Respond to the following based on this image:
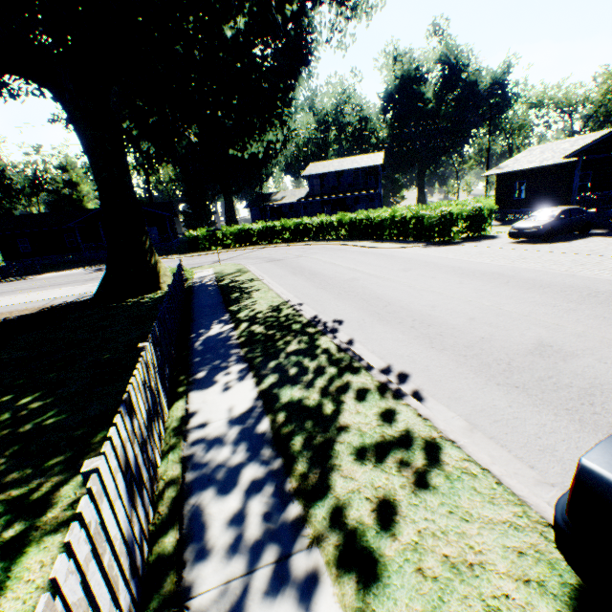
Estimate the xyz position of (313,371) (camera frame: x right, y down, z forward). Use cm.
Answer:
(13, 121, 565)

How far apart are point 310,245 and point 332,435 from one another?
25009mm

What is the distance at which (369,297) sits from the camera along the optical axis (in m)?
10.1

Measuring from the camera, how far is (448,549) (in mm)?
2562

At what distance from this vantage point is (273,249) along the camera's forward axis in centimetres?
2811

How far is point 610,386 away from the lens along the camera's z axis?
4.49 metres

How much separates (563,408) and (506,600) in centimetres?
294

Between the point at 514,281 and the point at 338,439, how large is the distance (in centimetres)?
921

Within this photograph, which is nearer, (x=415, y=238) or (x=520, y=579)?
(x=520, y=579)

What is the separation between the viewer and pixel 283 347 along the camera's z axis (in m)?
6.81

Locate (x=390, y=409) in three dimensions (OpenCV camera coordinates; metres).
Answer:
(1.21, 1.48, 4.37)

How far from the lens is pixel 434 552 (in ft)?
8.38

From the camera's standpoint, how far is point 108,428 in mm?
4824

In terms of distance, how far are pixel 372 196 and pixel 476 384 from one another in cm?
4270

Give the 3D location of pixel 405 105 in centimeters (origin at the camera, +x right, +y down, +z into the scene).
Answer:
(2149, -4309, 6581)

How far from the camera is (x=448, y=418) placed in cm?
424

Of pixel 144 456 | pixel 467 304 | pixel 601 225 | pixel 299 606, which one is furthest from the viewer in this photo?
pixel 601 225

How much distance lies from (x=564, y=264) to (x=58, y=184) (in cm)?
9075

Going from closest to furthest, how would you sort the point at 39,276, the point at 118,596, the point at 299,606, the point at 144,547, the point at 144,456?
1. the point at 118,596
2. the point at 299,606
3. the point at 144,547
4. the point at 144,456
5. the point at 39,276

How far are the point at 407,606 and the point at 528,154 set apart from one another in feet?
125

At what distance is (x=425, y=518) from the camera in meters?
2.83
